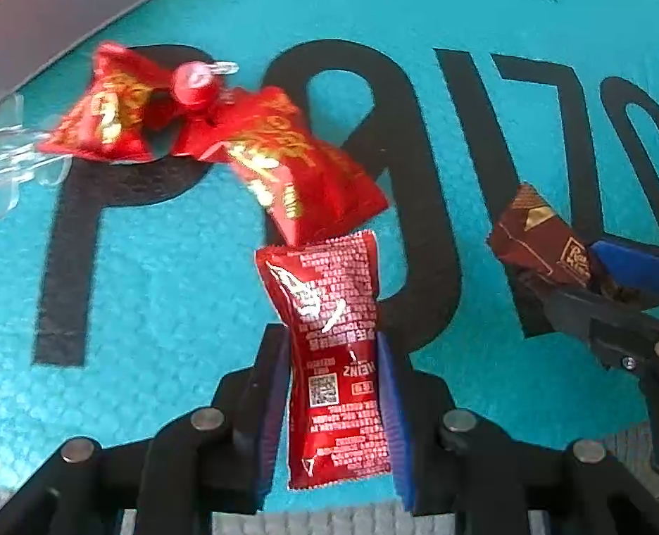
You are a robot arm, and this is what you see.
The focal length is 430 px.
greater camera distance (the ketchup sachet at x=333, y=353, the spot at x=553, y=331) - the spot at x=553, y=331
the spot at x=429, y=61 vs the spot at x=463, y=219 nearer camera - the spot at x=463, y=219
the spot at x=607, y=280 distance from the spot at x=553, y=331 - 3.7 cm
viewer distance to the spot at x=506, y=375 - 15.7 cm
